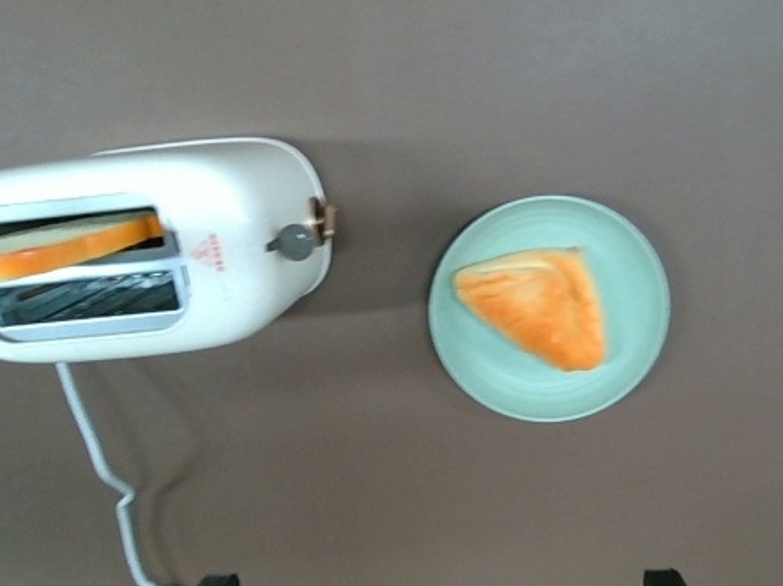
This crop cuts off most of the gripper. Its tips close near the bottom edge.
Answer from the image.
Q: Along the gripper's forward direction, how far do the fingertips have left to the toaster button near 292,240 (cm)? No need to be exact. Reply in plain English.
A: The fingertips would draw level with the toaster button near 292,240 after a forward move of 30 cm.
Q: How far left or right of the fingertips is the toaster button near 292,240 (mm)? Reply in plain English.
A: The side-to-side move that centers the gripper on the toaster button near 292,240 is 121 mm left.
